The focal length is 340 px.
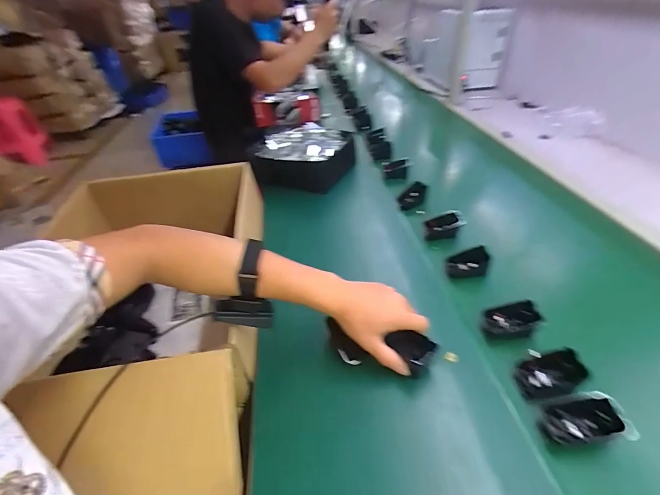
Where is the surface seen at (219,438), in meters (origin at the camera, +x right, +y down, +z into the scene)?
(-0.132, 0.228, 0.402)

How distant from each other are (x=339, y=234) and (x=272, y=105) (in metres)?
0.633

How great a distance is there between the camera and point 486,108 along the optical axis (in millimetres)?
1273

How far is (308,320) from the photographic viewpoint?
46.3 centimetres

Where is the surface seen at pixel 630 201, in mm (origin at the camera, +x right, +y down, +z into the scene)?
(1075, -163, 1204)

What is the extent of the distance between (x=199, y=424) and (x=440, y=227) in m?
0.508

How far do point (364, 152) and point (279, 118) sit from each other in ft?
1.585

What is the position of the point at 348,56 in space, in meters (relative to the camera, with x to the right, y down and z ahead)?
(0.128, -1.350, 2.381)

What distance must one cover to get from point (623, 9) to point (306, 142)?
41.81 inches

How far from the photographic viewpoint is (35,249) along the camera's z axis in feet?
0.933

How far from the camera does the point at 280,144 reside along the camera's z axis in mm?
877

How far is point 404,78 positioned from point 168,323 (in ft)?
5.391

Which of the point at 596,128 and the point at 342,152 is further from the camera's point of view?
the point at 596,128

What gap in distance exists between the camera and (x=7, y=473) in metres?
0.226

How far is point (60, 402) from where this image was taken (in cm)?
37.3

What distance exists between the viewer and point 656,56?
1.039 m

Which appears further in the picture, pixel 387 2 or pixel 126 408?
pixel 387 2

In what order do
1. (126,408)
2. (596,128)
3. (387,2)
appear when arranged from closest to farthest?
1. (126,408)
2. (596,128)
3. (387,2)

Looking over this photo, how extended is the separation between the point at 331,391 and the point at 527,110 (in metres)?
1.268

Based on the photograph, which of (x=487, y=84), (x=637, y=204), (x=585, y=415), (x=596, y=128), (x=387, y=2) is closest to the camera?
(x=585, y=415)

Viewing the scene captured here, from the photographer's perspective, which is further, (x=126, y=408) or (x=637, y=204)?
(x=637, y=204)

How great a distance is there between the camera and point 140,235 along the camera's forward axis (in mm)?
372

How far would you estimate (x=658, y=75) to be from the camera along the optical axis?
3.533ft
